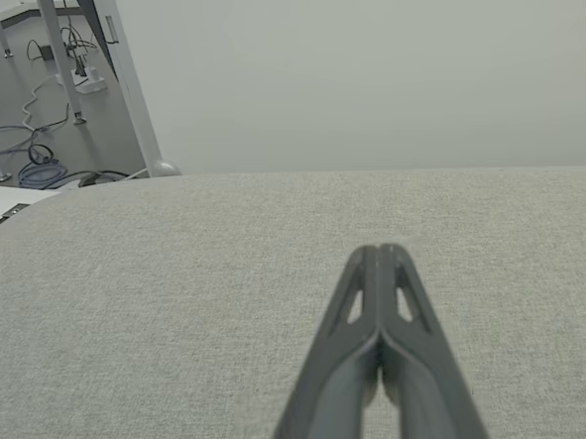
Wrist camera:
Give me the direct distance from the spot at [46, 71] to the spot at [28, 356]. (in mm) -> roughly 2189 millimeters
Between the spot at [46, 71] and the spot at [433, 15], what's closest to the camera? -> the spot at [433, 15]
Estimate how far the spot at [128, 408] lies from the spot at [433, 15] in the physical scene. (in mm) -> roughly 533 millimeters
Can you estimate how far the spot at [75, 218] is from the spot at [404, 80] (mm)? -> roughly 422 millimeters
Give me the depth of the spot at [552, 47]. (in mm) -> roughly 565 millimeters
What's the distance to the spot at [128, 408] from the camera position (mm)? -> roughly 267 millimeters
